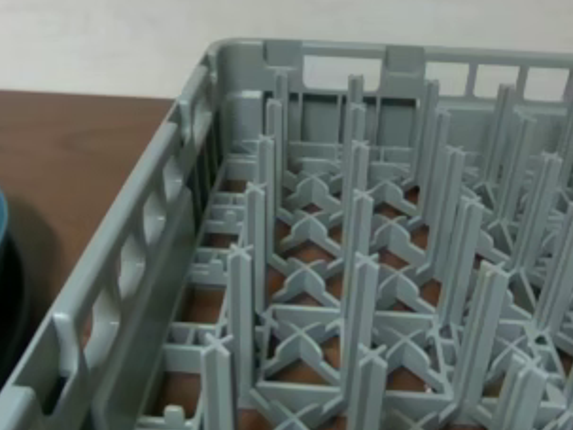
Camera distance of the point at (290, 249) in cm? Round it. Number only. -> 39
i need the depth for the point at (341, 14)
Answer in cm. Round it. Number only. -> 56
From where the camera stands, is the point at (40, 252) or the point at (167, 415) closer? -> point at (167, 415)
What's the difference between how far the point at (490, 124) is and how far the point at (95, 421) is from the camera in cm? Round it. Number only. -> 21
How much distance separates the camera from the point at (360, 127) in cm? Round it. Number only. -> 45
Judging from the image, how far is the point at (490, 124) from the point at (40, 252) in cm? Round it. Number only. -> 33
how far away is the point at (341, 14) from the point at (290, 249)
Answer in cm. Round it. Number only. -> 27
